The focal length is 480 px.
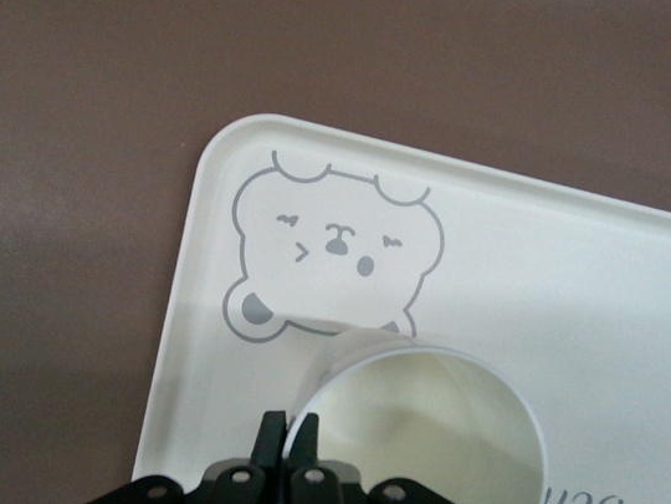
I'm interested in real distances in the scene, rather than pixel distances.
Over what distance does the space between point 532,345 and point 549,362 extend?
1.3 centimetres

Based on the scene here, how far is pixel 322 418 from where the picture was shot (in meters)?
0.208

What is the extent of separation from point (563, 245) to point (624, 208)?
0.035 metres

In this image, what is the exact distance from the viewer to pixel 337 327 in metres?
0.230

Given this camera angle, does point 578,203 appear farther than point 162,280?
Yes

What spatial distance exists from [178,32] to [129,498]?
203 millimetres

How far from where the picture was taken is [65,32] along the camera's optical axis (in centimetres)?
22.1

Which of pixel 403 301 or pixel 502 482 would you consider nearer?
pixel 502 482

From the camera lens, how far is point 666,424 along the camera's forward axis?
0.253 metres

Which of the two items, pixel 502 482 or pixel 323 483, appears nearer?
pixel 323 483

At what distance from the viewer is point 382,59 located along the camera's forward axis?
0.241 m

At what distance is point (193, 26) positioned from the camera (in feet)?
0.751

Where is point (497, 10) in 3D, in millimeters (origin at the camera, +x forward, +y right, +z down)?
(251, 82, -122)

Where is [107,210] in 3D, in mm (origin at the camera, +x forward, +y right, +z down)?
(220, -106, -19)

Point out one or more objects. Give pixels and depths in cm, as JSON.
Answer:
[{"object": "tray", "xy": [539, 258], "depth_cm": 24.6}]

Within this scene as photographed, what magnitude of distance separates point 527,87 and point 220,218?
0.168 meters

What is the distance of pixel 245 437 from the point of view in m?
0.222

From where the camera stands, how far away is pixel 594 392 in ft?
0.813
